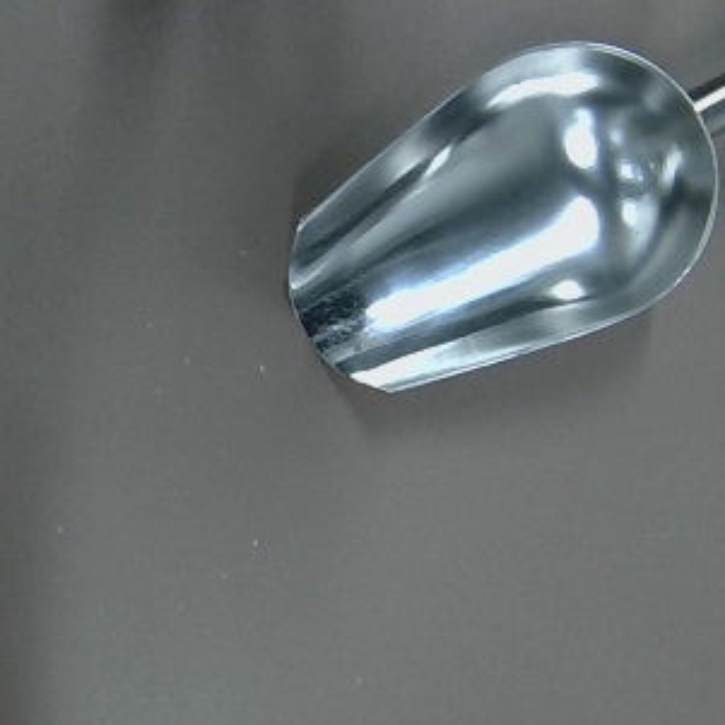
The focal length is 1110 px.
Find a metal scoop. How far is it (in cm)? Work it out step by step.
Pixel: (526, 230)
Endpoints: (568, 44), (684, 276)
Span in the image = sqrt((684 - 568)^2 + (276 - 44)^2) = 259 px
True span ≈ 8.8 cm
Depth = focal length * true span / span in the image = 1110 * 8.8 / 259 = 37.7 cm
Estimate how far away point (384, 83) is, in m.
0.415
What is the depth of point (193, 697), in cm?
39.4
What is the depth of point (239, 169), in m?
0.410
